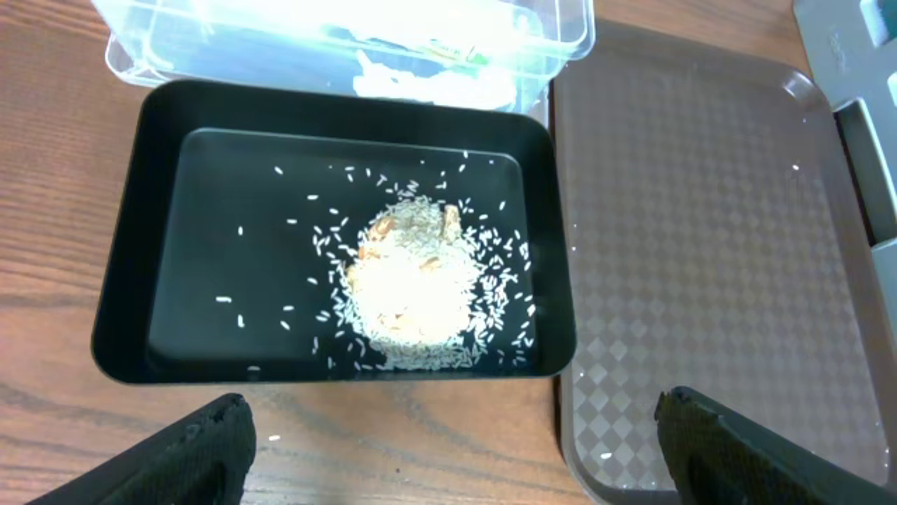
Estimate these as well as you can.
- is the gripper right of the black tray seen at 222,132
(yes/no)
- Yes.
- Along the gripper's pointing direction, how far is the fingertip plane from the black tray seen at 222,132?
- Approx. 0.253 meters.
